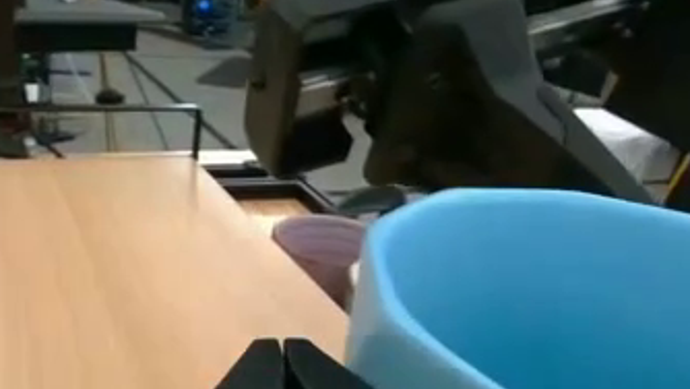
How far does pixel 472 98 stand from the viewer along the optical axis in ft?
0.619

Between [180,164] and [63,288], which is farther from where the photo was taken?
[180,164]

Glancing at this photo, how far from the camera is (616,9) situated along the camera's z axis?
0.781 feet

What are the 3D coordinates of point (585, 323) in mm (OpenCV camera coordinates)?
(48, 27, 145)

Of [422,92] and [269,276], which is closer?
[422,92]

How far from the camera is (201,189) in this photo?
39.1 cm

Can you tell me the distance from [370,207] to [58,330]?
0.500 m

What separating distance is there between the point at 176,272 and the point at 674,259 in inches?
7.88

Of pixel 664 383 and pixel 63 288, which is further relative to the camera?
pixel 63 288

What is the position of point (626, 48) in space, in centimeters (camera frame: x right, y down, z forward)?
(9.0, -4.7, 24.3)

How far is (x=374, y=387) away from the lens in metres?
0.092

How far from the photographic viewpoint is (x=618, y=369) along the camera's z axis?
5.71 inches

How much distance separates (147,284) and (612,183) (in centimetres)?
17.9

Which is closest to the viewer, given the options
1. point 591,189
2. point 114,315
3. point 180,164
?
point 591,189

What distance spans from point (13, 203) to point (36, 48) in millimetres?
843

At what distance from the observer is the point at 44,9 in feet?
3.488

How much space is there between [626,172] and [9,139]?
2.037 ft

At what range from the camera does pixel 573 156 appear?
182mm

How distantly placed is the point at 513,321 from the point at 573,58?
0.425 ft

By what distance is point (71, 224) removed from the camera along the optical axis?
0.314m

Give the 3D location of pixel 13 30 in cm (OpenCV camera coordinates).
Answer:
(-29.3, -14.7, 56.5)

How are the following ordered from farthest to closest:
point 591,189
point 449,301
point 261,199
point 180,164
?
point 261,199 → point 180,164 → point 591,189 → point 449,301

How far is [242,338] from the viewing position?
24.8 cm
